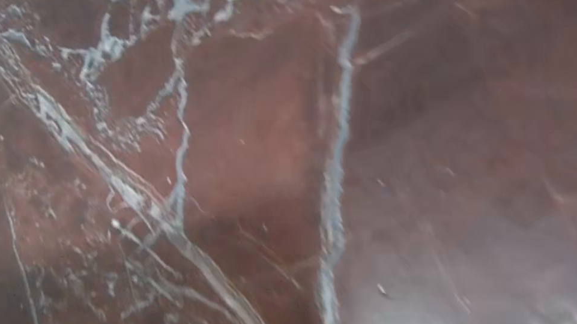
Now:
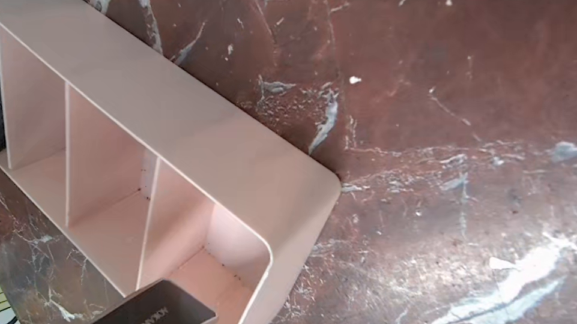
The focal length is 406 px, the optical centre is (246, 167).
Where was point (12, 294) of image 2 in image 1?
out of view
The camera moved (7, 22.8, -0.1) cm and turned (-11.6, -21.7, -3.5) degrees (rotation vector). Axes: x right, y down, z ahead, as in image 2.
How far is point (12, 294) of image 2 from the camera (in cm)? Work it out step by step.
In image 1: out of view, so can't triangulate
Depth ≈ 66.6 cm
